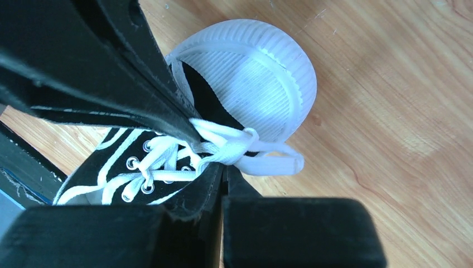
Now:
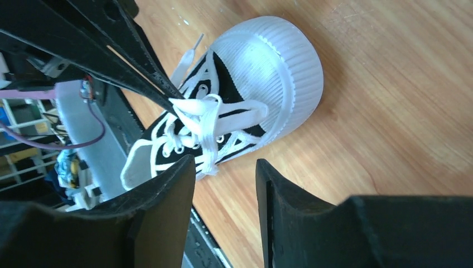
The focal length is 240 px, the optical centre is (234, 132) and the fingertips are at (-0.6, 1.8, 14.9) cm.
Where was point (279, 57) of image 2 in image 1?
[285, 71]
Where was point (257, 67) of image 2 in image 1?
[257, 82]
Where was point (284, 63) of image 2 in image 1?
[291, 77]
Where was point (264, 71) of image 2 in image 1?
[265, 87]
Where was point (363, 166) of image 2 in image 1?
[347, 163]
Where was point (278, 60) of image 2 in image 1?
[283, 74]
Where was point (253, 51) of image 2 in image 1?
[250, 64]
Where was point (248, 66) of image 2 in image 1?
[244, 81]
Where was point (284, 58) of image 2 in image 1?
[290, 71]
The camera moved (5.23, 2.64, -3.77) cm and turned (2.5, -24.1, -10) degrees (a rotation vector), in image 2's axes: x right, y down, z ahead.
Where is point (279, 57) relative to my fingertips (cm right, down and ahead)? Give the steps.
Same point in image 1: (285, 71)
Lens distortion: small
With the camera's turn undone = (285, 71) rotated by (-2.5, 24.1, 10) degrees = (419, 92)
Shift in x = 419 - 279 = 140 px
Pixels from centre = 419 - 234 = 185 px
Depth = (focal length * move right - pixels from centre * move ahead) / shift = (240 * 5.23 - 185 * (-3.77)) / 140 = (1255.2 - (-697.45)) / 140 = 1952.65 / 140 = 13.9 cm
Right of the camera = (x - centre x) * depth / focal length = (279 - 234) * 13.9 / 240 = 2.6 cm
Down from the camera = (y - centre y) * depth / focal length = (57 - 132) * 13.9 / 240 = -4.3 cm
Offset = (right, down, depth) - fingertips = (2.6, -4.3, 13.9) - (-0.6, 1.8, 14.9) = (3.2, -6.1, -1.0) cm
Would the fingertips close on that exact spot? no
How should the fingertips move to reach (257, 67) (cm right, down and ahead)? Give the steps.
Same point in image 1: (257, 82)
Lens distortion: small
With the camera's turn undone = (257, 82) rotated by (-2.5, 24.1, 10) degrees = (378, 101)
Shift in x = 378 - 257 = 121 px
Pixels from centre = 378 - 234 = 144 px
Depth = (focal length * move right - pixels from centre * move ahead) / shift = (240 * 5.23 - 144 * (-3.77)) / 121 = (1255.2 - (-542.88)) / 121 = 1798.08 / 121 = 14.9 cm
Right of the camera = (x - centre x) * depth / focal length = (257 - 234) * 14.9 / 240 = 1.4 cm
Down from the camera = (y - centre y) * depth / focal length = (67 - 132) * 14.9 / 240 = -4.0 cm
Offset = (right, down, depth) - fingertips = (1.4, -4.0, 14.9) - (-0.6, 1.8, 14.9) = (2.0, -5.8, 0.0) cm
Would the fingertips close on that exact spot? no
